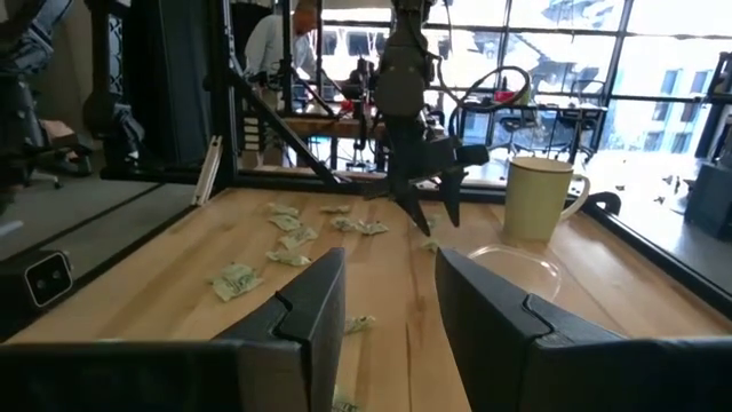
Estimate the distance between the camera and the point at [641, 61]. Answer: 393 cm
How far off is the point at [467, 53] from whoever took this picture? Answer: 418 cm
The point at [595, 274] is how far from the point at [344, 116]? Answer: 144 cm
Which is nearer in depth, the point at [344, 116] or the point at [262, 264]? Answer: the point at [262, 264]
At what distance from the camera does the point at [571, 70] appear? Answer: 403 cm
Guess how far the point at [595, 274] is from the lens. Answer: 49 cm
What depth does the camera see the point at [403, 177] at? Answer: 51 cm
